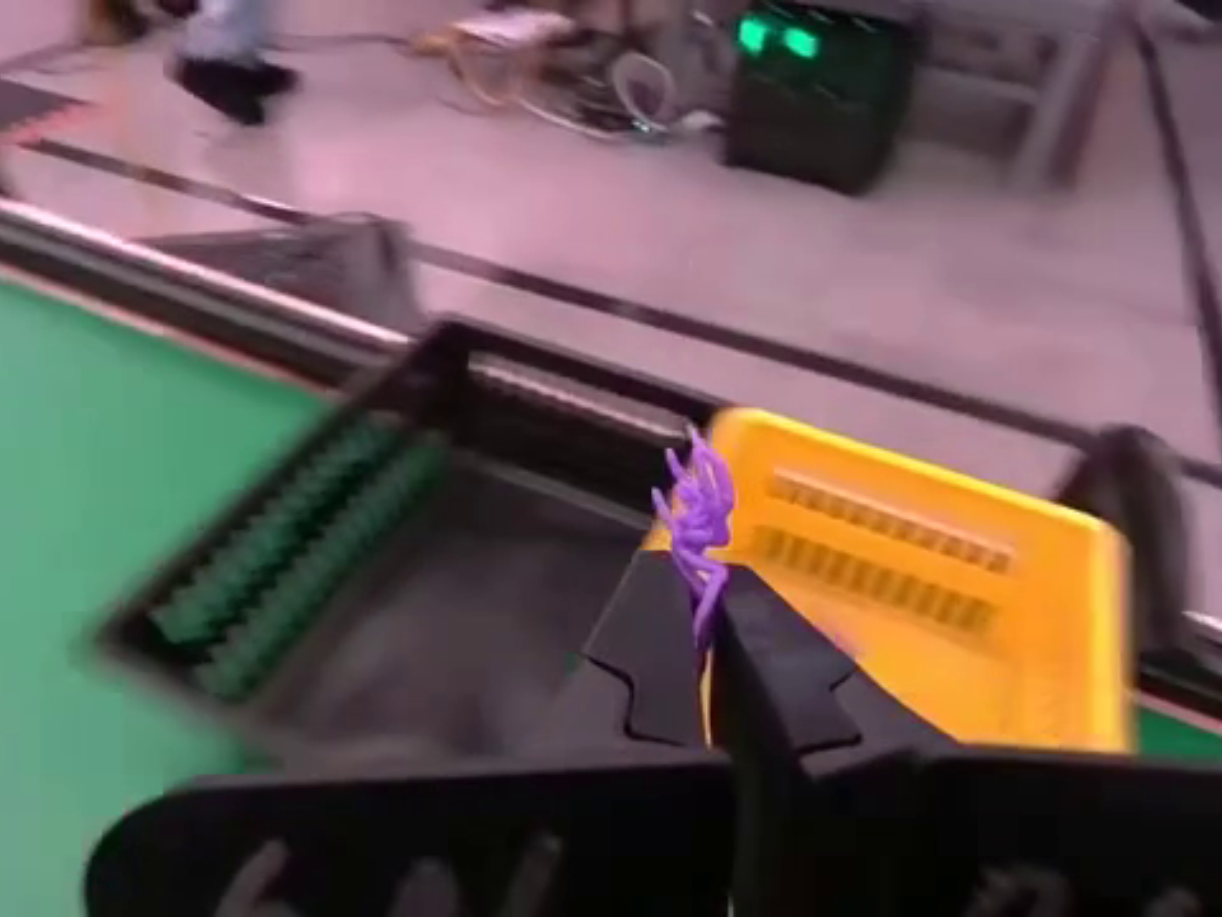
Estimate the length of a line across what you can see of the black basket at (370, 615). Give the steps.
Actual size ~ 14.6 cm
Edges: (270, 752), (531, 344)
Size in pixels = sqrt((531 - 270)**2 + (752 - 344)**2) = 484 px
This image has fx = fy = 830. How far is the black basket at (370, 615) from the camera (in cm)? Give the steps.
Distance = focal length * actual size / size in pixels = 830 * 14.6 / 484 = 25.0 cm
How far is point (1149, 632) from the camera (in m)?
0.243
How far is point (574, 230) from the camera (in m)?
2.160
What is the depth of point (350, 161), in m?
2.460
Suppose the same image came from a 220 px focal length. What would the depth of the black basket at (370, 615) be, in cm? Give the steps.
Distance = focal length * actual size / size in pixels = 220 * 14.6 / 484 = 6.6 cm
